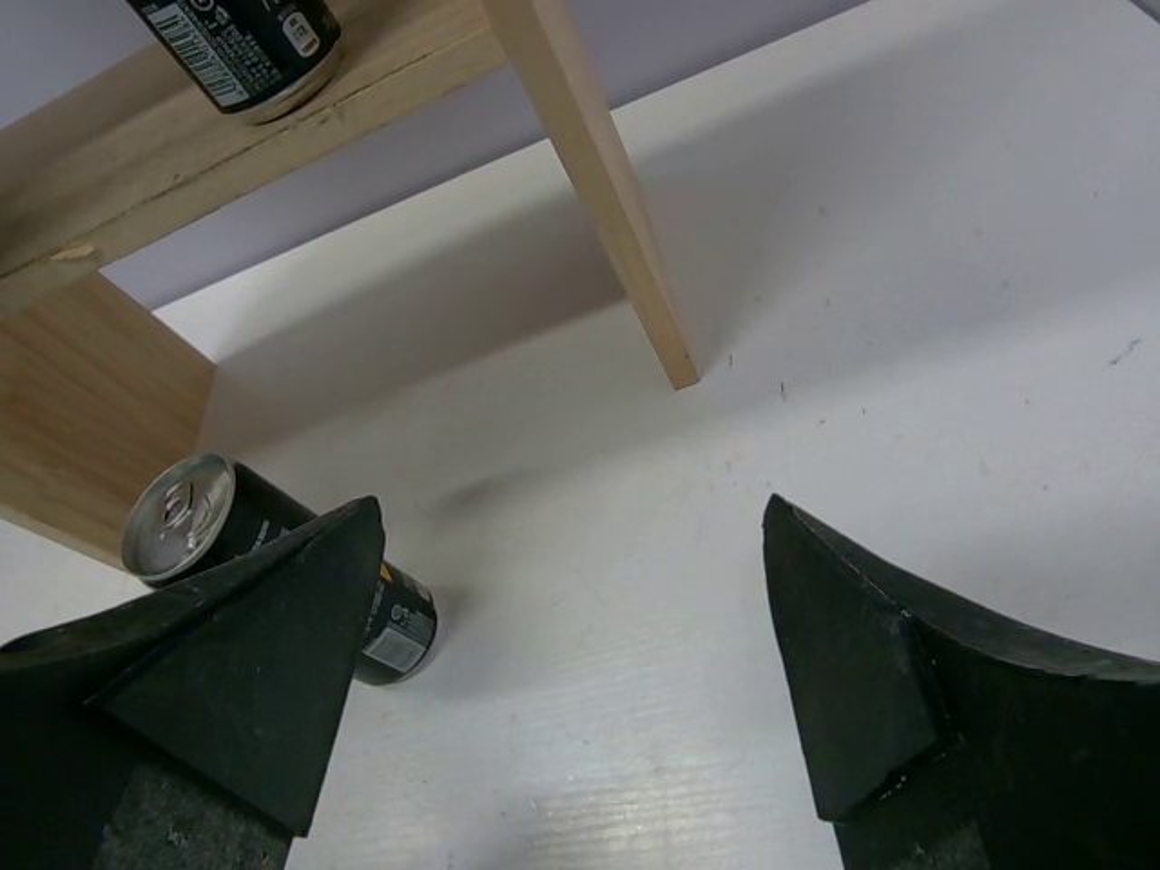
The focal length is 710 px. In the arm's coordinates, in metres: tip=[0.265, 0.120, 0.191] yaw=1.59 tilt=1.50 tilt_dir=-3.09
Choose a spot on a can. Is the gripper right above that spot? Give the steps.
Can: pixel (211, 508)
Spot straight below the gripper: (767, 720)
Offset right in the image ≈ -0.167 m
Offset up in the image ≈ 0.057 m
Image right, in the arm's axes = (cos(yaw), sin(yaw)) = (cos(1.59), sin(1.59)) = (-0.019, 1.000)
Image up, in the arm's axes = (-sin(yaw), cos(yaw)) = (-1.000, -0.019)
Move = offset right × image right + offset up × image up = -0.167 × (-0.019, 1.000) + 0.057 × (-1.000, -0.019) = (-0.054, -0.168) m
Goal = tip + move = (0.265, 0.120) + (-0.054, -0.168) = (0.211, -0.048) m
Length of the move = √((-0.054)² + (-0.168)²) = 0.176 m
Lined up (within 0.02 m)? 0.176 ≥ 0.02, so no
